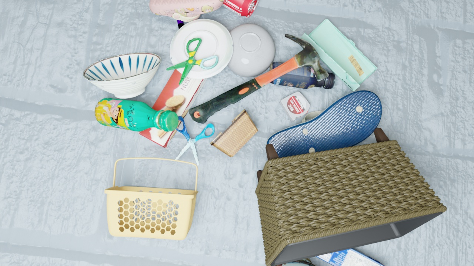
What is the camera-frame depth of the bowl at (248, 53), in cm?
84.2
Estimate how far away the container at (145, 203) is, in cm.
74.9
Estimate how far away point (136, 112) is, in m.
0.727
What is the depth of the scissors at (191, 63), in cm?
79.1
